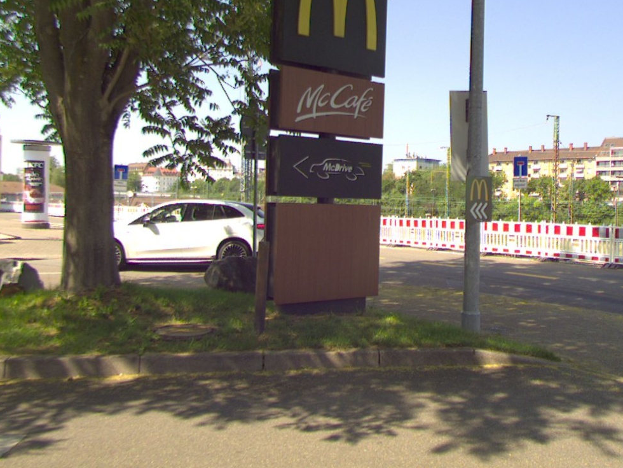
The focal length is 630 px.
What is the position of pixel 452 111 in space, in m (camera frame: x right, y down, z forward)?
(1.62, -1.34, 7.05)

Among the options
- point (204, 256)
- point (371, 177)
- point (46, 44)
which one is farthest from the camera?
point (204, 256)

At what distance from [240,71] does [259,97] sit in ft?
1.65

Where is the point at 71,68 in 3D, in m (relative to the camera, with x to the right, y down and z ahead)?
(-2.50, -1.67, 6.78)

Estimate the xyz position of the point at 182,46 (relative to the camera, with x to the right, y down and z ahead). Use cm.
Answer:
(-134, -189, 667)

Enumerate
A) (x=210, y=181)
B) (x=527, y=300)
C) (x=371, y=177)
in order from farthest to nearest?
(x=527, y=300) → (x=210, y=181) → (x=371, y=177)

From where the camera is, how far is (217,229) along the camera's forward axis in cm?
1533

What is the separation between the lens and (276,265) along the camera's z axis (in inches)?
277

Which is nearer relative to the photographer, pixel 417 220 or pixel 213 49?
pixel 213 49

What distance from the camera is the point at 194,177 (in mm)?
8151

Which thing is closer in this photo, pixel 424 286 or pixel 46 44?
pixel 46 44

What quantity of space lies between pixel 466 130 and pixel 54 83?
4.53 meters

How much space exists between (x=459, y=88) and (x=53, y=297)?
4.96 metres

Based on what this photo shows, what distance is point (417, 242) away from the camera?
21.7 m

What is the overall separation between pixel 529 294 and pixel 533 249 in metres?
6.56

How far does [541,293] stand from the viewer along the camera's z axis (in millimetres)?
11703

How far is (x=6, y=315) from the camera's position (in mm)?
6621

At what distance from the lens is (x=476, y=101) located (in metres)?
6.84

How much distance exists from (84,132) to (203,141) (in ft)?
5.36

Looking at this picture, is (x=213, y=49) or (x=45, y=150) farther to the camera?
(x=45, y=150)

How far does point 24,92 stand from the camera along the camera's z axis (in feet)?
28.3

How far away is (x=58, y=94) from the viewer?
6.95 m

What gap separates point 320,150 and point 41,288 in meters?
3.53
